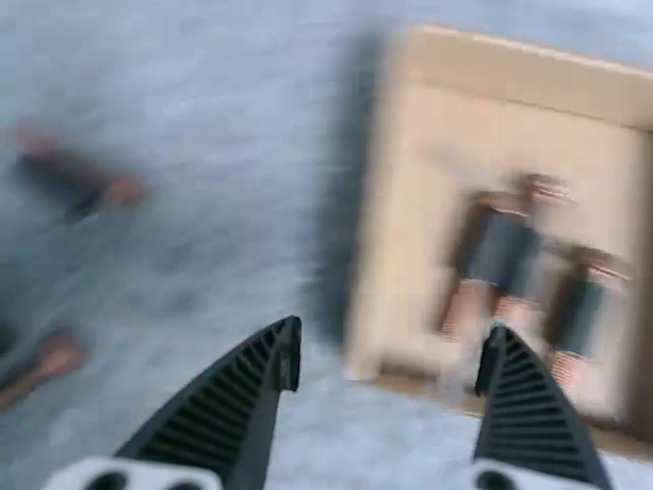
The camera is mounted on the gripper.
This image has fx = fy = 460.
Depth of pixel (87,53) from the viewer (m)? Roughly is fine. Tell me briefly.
0.24 meters.

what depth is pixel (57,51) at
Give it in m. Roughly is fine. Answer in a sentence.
That's 0.24 meters.

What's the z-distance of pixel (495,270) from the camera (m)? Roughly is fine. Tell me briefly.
About 0.21 meters.

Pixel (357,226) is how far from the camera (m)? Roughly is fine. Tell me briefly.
Roughly 0.23 meters.

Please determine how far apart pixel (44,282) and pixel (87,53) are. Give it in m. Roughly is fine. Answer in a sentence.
That's roughly 0.12 meters.

